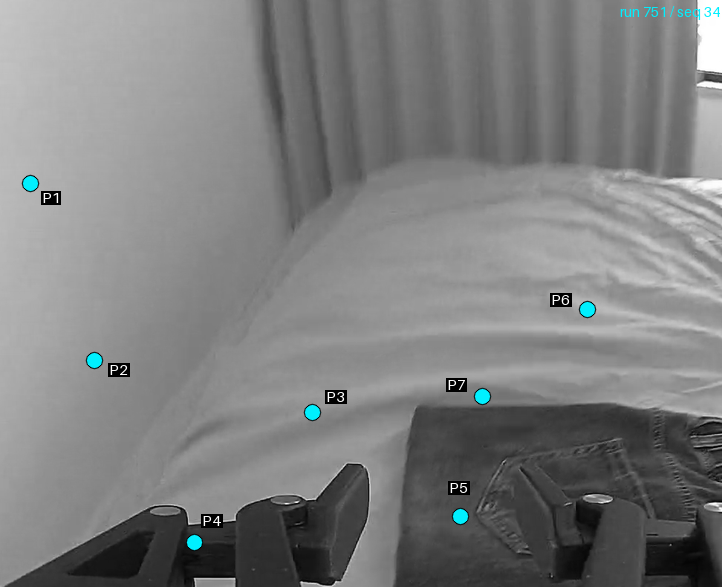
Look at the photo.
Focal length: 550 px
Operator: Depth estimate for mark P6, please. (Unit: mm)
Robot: 713 mm.
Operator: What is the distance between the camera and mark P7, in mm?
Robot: 588 mm.
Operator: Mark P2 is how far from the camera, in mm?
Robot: 1122 mm.
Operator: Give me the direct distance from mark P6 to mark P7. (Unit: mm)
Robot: 236 mm.
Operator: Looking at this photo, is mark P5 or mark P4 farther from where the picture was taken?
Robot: Mark P5.
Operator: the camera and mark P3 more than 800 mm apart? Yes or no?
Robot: No.
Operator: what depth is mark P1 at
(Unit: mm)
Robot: 936 mm.
